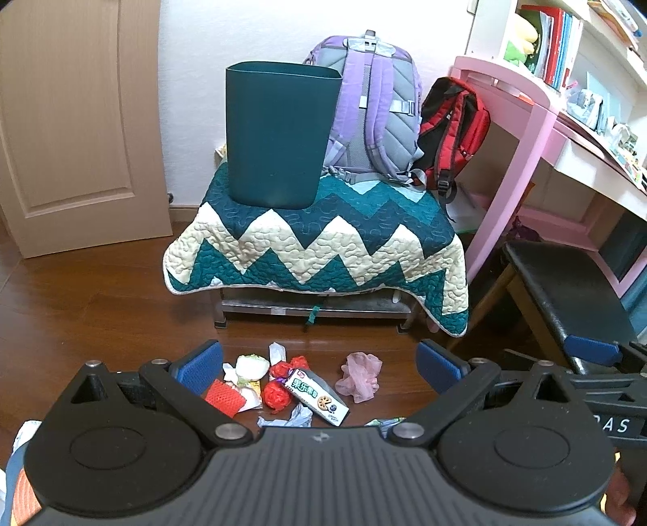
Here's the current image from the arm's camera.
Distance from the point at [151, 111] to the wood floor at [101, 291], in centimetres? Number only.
60.6

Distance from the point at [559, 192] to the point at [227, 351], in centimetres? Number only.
155.7

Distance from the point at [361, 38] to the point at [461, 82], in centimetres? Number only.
30.5

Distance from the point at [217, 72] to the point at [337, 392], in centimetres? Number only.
99.8

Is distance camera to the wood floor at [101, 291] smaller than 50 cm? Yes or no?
no

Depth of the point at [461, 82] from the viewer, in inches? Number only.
25.9

